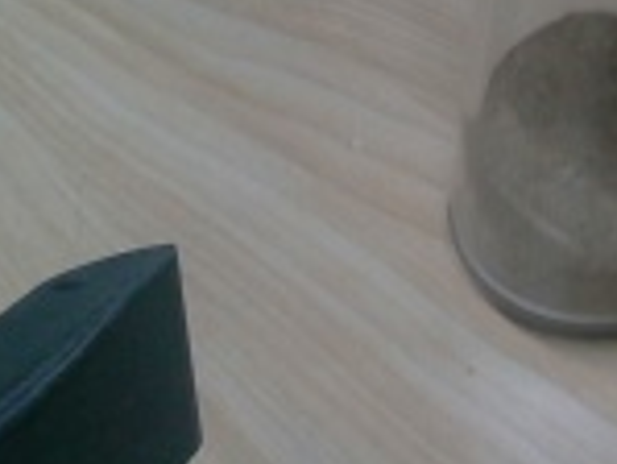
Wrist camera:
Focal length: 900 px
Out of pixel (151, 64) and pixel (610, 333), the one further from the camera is pixel (151, 64).
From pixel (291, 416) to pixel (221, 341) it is 3 cm.
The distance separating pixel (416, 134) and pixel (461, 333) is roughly 7 cm.
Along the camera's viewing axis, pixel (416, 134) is 26 cm out.
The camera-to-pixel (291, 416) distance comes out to 20 cm.
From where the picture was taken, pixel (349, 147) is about 26 cm away.
